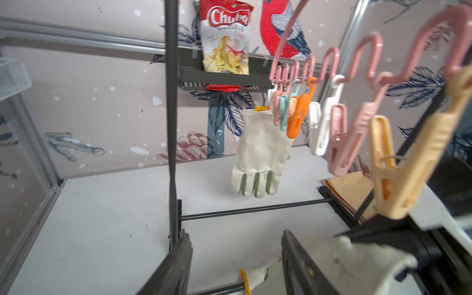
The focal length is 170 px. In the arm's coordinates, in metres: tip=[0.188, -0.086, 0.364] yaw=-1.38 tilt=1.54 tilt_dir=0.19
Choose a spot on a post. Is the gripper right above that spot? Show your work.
Post: at (171, 122)
Where the gripper would land: below the image
Gap right in the image ~ -0.093 m
Gap up in the image ~ 0.170 m
Image right, in the arm's axes = (cos(yaw), sin(yaw)) = (cos(-1.38), sin(-1.38)) = (0.190, -0.982)
Image up, in the arm's axes = (-sin(yaw), cos(yaw)) = (0.982, 0.190)
Move = gap right * image right + gap up * image up = -0.093 * (0.190, -0.982) + 0.170 * (0.982, 0.190) = (0.149, 0.124) m
Goal = tip + move = (0.188, -0.086) + (0.149, 0.124) = (0.337, 0.038) m
Distance to move = sqrt(0.149**2 + 0.124**2) = 0.194 m
Lined up (within 0.02 m)? 0.194 >= 0.02, so no
